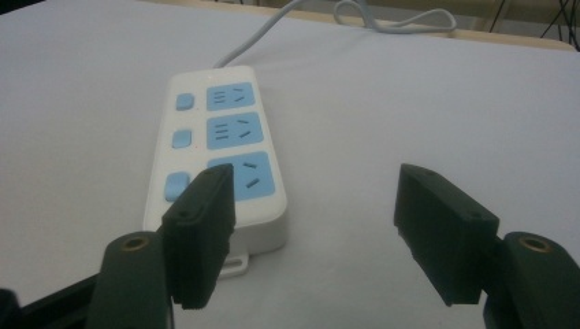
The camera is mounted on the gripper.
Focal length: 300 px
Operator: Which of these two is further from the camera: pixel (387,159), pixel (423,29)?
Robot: pixel (423,29)
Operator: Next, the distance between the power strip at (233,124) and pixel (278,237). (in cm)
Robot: 8.2
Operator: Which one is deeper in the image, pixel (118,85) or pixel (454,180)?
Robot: pixel (118,85)
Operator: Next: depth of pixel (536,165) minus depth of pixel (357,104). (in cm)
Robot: -5.6
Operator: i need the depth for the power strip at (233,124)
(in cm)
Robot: 19.5
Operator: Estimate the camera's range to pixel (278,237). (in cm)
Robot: 15.4
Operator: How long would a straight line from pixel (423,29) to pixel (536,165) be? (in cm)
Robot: 24.0
